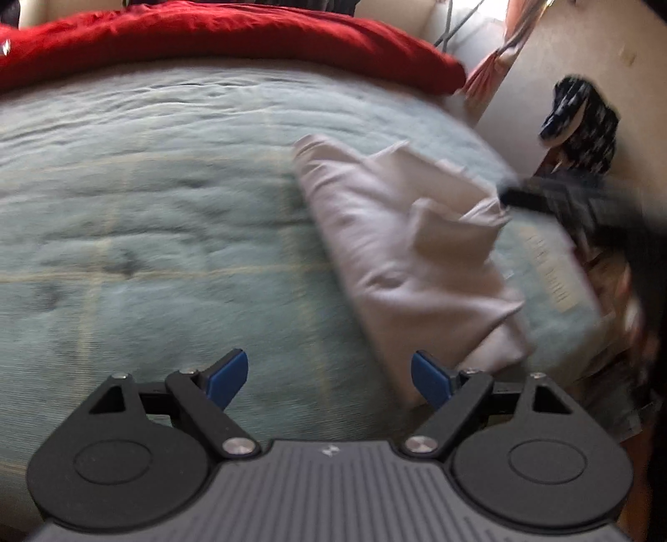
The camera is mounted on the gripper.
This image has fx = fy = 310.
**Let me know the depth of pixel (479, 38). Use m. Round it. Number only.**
1.61

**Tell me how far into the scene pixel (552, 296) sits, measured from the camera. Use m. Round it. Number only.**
0.36

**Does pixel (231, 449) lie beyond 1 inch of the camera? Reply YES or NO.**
YES

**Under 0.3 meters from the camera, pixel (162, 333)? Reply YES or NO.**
YES

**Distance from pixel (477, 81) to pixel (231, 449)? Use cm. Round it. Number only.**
247

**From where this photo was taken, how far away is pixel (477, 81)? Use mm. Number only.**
1718

